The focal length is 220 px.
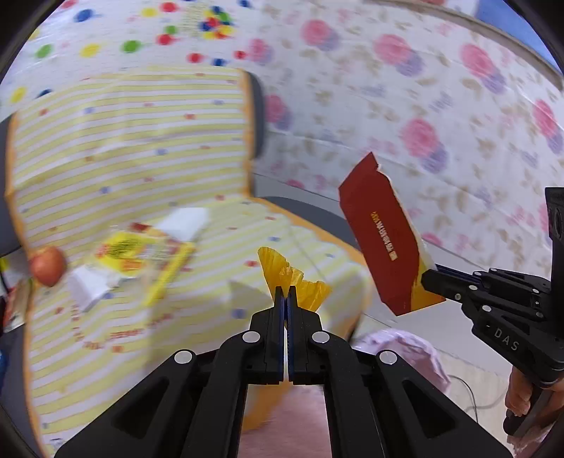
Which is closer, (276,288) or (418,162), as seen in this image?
(276,288)

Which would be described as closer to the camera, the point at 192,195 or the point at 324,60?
the point at 192,195

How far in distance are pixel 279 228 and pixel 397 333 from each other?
1.224ft

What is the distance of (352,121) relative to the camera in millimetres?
548

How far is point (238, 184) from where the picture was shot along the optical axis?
0.53m

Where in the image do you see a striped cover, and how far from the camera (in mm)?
[123,148], 295 mm

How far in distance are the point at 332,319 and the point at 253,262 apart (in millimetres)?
143

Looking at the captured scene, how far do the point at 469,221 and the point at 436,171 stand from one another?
0.17 meters

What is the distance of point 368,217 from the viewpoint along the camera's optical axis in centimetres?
20.6

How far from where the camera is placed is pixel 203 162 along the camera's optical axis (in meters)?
0.43

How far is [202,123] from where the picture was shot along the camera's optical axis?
1.300 ft

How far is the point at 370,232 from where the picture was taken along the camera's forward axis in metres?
0.21

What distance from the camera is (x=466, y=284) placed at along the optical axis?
0.12m

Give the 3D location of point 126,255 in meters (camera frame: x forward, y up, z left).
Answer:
(0.257, -0.023, 0.231)

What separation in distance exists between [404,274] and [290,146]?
25.47 inches

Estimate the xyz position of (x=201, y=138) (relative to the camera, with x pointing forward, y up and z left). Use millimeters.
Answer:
(407, 219, 178)

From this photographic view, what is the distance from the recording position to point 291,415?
170 millimetres

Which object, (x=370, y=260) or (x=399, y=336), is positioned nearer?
(x=370, y=260)
